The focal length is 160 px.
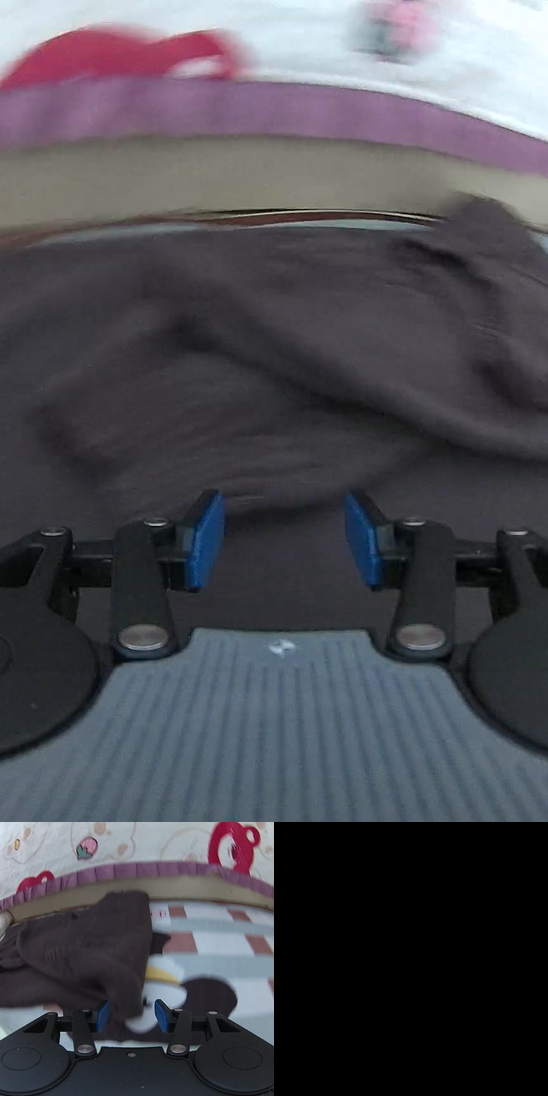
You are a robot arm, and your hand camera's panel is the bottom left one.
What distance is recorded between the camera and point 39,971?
264 mm

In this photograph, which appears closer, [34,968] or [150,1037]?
[150,1037]

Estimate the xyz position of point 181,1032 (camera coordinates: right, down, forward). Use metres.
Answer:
(0.021, 0.034, 0.067)

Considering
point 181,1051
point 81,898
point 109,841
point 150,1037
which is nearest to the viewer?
point 181,1051

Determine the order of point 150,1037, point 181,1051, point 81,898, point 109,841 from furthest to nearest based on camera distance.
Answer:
point 81,898
point 109,841
point 150,1037
point 181,1051

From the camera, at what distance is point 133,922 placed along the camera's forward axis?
0.301 m

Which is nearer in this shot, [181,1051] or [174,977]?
[181,1051]

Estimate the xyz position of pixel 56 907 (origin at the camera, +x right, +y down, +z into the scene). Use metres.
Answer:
(-0.280, -0.186, 0.486)

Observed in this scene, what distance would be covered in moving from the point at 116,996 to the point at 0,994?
27.9 cm

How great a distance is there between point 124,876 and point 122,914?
0.513ft

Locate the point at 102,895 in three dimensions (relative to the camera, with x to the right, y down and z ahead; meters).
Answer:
(-0.105, -0.195, 0.452)

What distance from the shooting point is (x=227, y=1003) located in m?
0.198

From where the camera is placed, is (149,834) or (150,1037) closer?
(150,1037)

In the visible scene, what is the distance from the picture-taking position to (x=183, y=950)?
0.284 metres

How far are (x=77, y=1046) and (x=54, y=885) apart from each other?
1.706ft

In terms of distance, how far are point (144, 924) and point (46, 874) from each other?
0.376 m

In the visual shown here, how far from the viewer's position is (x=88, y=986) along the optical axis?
22.2 centimetres

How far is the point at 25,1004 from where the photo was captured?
0.737ft

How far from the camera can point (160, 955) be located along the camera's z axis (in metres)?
0.281

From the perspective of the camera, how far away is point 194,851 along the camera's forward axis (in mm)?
324

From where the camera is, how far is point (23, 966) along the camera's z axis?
0.292m

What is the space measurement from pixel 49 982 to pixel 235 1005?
304mm

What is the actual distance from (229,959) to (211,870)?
251 mm
